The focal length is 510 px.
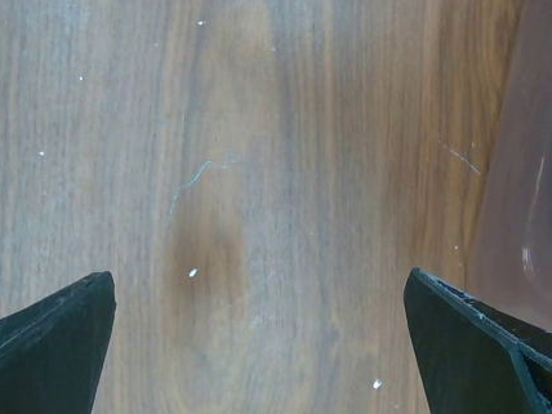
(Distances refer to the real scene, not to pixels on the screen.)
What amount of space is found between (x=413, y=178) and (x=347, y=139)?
51 millimetres

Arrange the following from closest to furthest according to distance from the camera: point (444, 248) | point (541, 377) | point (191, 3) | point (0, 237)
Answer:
1. point (541, 377)
2. point (0, 237)
3. point (191, 3)
4. point (444, 248)

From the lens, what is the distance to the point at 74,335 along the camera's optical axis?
0.116 metres

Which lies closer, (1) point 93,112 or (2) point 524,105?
(1) point 93,112

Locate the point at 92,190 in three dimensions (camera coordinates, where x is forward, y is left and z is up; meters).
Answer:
(0.293, 0.107, 0.010)

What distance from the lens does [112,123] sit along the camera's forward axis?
29.6 centimetres

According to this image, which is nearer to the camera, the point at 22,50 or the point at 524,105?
the point at 22,50

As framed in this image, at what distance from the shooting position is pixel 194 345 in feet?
0.995

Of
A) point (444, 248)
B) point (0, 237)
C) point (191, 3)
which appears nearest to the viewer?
point (0, 237)

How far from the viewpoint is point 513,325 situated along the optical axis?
10.0 cm

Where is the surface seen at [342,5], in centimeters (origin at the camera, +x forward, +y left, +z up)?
(32.8, -4.2, 12.8)

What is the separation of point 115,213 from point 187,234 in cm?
4.4

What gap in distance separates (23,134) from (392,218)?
0.230m

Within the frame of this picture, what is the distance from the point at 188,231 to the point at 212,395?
0.101 meters

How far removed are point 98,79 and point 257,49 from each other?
97 millimetres

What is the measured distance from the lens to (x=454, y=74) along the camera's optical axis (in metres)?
0.343

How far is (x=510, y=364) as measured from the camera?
0.087 metres

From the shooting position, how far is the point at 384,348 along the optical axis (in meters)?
0.329

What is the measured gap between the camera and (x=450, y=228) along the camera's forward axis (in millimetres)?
340

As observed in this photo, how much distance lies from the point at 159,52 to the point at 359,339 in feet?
0.713

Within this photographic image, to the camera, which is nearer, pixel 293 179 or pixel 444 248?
pixel 293 179

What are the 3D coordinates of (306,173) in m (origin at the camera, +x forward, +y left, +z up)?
(0.321, -0.019, 0.021)

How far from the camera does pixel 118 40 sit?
0.978 ft
